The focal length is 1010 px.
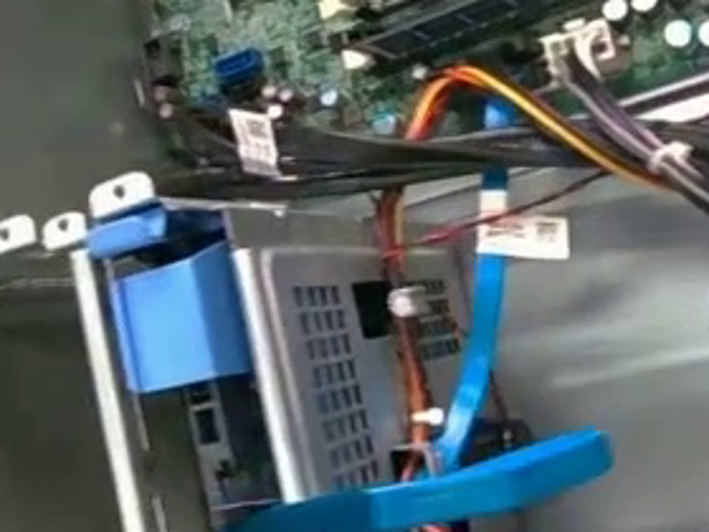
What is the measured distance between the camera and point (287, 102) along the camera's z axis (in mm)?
354

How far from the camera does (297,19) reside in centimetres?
36.2

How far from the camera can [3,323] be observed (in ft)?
0.946

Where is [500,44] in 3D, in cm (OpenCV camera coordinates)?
(4.6, -7.0, 32.2)

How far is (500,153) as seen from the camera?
27.9 cm

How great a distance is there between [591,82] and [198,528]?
154mm

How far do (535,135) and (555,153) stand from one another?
10mm

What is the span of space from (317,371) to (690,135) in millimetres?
112

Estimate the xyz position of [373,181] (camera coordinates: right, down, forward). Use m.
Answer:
(0.005, -0.024, 0.288)

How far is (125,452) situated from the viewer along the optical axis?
22.6cm

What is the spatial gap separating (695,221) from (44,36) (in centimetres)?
21.8

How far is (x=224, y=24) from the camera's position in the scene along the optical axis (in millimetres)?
376

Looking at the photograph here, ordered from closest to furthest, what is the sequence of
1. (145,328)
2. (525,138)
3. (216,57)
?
1. (145,328)
2. (525,138)
3. (216,57)

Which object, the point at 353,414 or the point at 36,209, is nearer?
the point at 353,414

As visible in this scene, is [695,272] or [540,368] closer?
[695,272]

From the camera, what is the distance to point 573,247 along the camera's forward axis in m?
0.339

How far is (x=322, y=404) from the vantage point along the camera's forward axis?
23.9cm

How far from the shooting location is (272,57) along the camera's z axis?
36.3 centimetres

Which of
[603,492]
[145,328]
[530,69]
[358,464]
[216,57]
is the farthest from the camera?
[216,57]

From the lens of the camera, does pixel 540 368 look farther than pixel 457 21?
Yes

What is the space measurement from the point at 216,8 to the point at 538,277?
0.156 metres

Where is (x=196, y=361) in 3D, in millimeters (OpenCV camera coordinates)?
(-34, 20, 215)
